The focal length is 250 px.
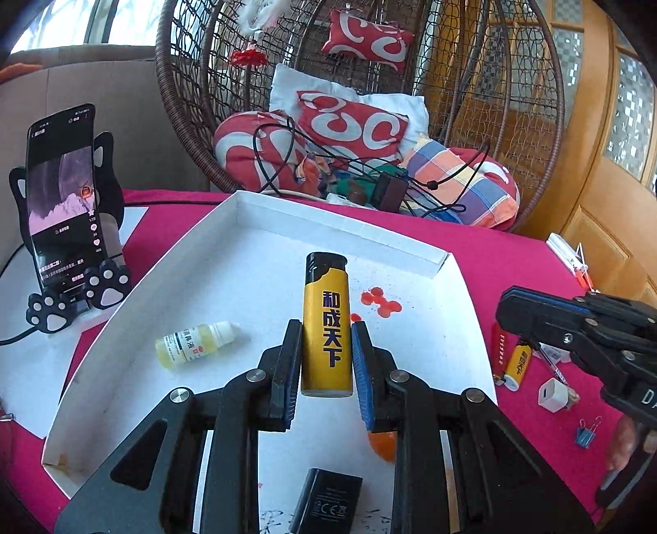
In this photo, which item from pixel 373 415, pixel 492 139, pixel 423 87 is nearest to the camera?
pixel 373 415

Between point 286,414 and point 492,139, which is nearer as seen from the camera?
point 286,414

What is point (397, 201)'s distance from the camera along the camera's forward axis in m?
0.410

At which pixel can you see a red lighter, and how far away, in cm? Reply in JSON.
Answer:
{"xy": [497, 349], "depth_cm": 20.2}

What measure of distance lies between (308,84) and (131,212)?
2.288 feet

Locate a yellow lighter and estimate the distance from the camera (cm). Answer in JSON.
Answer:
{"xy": [327, 324], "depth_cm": 11.6}

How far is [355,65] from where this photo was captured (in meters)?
0.725

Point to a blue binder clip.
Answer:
(585, 433)

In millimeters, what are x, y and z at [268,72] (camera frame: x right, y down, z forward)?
(-179, -620, 604)

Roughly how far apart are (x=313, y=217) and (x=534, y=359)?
1.025 ft

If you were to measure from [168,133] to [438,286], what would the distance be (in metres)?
0.771

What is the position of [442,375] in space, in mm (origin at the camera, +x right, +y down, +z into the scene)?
(99, 90, 183)

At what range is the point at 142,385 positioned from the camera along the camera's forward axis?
0.396 ft

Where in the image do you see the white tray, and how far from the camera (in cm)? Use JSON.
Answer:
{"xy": [341, 226], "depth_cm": 26.5}

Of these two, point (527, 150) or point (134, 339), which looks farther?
point (527, 150)

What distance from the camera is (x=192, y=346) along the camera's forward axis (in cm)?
13.8

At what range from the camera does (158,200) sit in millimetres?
276

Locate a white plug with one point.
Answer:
(554, 395)

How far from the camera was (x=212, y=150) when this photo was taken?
353mm

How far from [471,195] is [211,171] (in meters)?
0.521

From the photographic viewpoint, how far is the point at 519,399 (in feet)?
0.554

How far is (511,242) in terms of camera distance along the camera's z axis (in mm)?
441

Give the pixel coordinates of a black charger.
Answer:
[326,503]
